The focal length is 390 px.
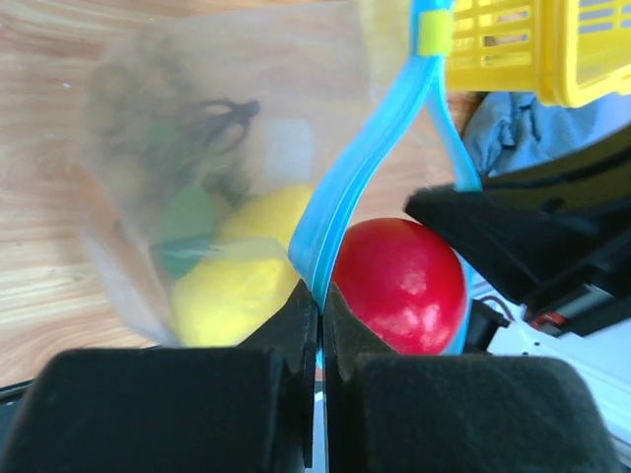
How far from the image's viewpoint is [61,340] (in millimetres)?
327

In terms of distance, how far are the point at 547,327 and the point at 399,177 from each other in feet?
1.196

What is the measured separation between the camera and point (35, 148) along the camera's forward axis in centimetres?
29.2

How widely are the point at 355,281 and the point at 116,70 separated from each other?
0.274 metres

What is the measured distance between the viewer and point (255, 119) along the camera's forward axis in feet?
1.289

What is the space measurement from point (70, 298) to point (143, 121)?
164mm

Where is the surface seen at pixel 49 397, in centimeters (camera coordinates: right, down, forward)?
(-2.3, 1.3, 3.2)

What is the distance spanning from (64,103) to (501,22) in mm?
345

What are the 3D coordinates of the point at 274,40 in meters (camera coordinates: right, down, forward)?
(-0.048, -0.202, 0.387)

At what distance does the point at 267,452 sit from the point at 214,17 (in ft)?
1.303

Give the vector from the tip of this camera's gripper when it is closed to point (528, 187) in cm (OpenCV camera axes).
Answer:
(9.6, -4.2, 2.6)

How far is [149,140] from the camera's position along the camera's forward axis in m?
0.337

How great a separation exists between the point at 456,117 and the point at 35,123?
0.513m

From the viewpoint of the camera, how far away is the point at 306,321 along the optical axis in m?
0.099

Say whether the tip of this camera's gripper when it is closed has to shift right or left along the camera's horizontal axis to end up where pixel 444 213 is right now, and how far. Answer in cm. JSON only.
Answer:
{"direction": "right", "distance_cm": 6.5}

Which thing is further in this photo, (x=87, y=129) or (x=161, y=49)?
(x=161, y=49)

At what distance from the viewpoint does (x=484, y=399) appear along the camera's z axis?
32 mm

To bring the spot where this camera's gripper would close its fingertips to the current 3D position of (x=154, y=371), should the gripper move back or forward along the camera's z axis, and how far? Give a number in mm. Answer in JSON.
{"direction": "back", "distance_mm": 116}

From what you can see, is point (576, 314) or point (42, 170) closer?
point (576, 314)

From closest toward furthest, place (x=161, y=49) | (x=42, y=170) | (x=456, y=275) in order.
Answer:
(x=456, y=275) < (x=42, y=170) < (x=161, y=49)

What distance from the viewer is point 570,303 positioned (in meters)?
0.167

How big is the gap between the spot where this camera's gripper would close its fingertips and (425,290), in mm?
63

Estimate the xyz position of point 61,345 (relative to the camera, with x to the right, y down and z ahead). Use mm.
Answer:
(-224, 91, 327)

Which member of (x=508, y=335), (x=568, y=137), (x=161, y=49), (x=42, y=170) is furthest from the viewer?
(x=568, y=137)

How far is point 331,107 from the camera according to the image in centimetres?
44.1

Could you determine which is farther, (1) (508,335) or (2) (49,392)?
(1) (508,335)

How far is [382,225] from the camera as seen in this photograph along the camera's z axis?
207 millimetres
